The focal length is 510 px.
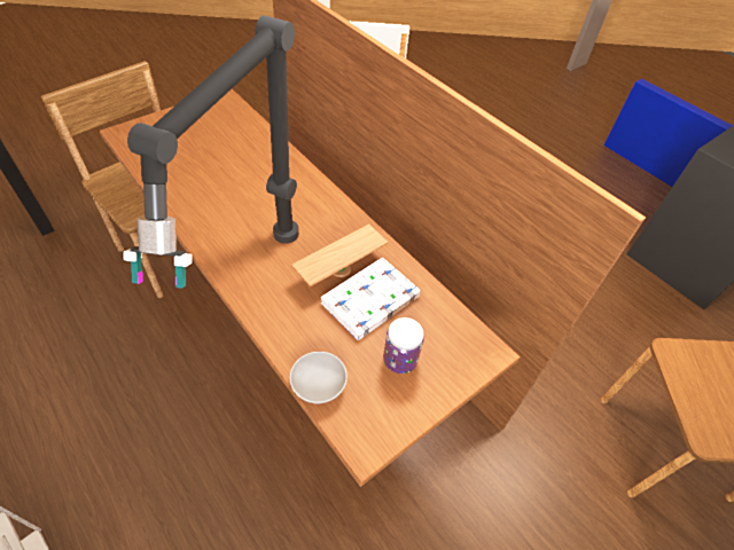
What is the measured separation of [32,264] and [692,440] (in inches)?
111.16

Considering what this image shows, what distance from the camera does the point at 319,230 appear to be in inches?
61.72

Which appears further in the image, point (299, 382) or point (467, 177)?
point (467, 177)

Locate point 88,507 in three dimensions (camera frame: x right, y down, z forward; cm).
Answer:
(-97.9, 81.8, 179.1)

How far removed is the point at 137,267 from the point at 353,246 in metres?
0.604

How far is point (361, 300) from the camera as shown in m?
1.375

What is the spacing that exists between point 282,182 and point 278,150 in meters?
0.100

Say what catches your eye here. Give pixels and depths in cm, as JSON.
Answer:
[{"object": "bowl", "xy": [318, 377], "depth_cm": 124.9}, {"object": "book", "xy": [369, 298], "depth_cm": 138.1}, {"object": "jar", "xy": [403, 345], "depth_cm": 117.7}]

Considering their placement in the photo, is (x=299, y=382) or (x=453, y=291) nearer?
(x=299, y=382)

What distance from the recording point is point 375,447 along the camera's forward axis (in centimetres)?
115.1

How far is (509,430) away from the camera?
2.057 metres

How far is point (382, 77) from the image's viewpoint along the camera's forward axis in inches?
63.56

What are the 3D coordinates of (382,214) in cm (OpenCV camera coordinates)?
(6.1, -23.8, 200.8)

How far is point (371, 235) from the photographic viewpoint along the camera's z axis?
4.813ft

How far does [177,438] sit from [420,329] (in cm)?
124.7

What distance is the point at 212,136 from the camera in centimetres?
183.3

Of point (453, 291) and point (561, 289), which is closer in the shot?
point (561, 289)

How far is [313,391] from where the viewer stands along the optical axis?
4.019 ft
